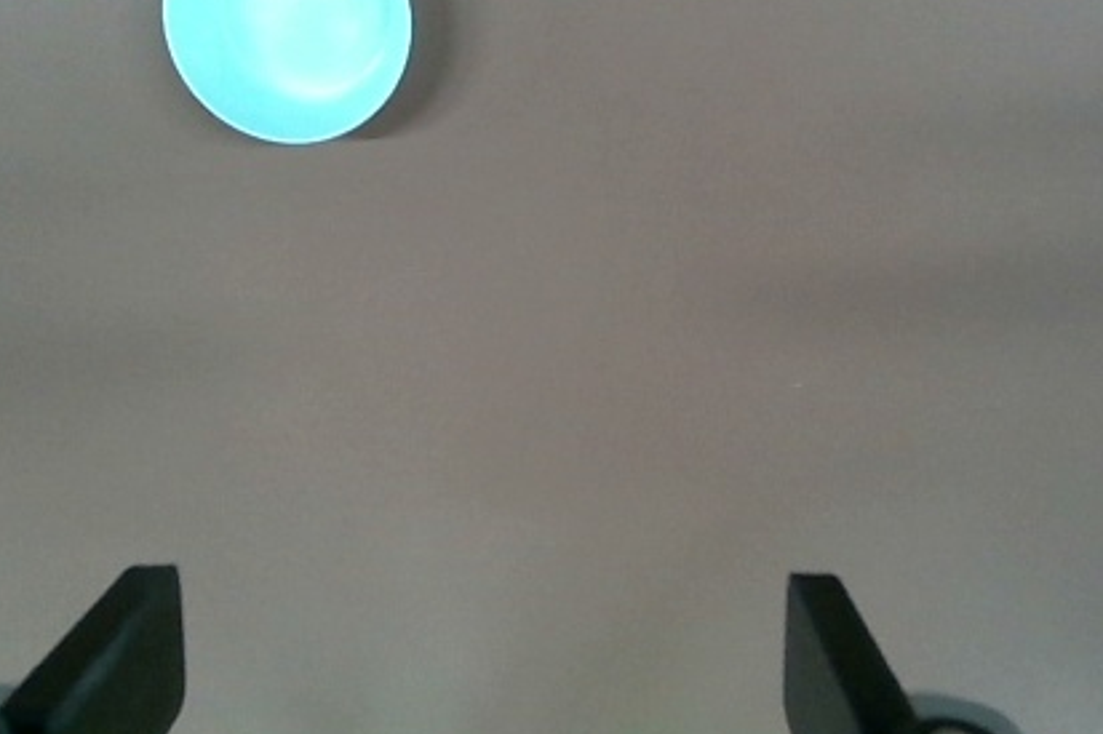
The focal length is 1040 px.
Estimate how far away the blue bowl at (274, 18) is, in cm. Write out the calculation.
Actual span ≈ 12.1 cm
Endpoints: (164, 18), (409, 18)
Span in pixels = 409 − 164 = 245 px
Depth = focal length × actual span / span in pixels = 1040 × 12.1 / 245 = 51.4 cm
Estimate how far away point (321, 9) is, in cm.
53.3
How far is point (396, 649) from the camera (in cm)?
65.4
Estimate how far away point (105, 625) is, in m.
0.130
